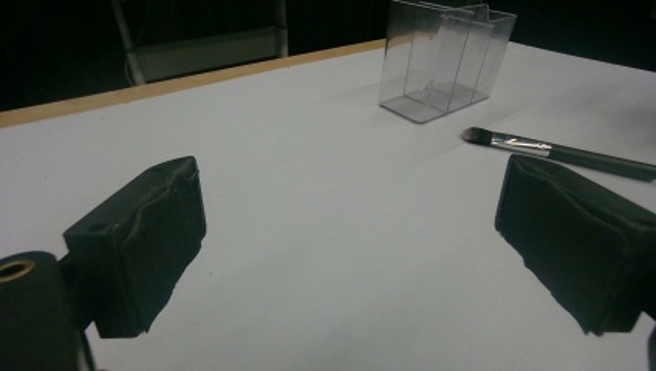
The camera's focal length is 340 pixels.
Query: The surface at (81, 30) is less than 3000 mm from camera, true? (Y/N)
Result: Y
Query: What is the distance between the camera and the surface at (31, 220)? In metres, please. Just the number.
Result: 0.21
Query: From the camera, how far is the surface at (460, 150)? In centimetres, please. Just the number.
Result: 29
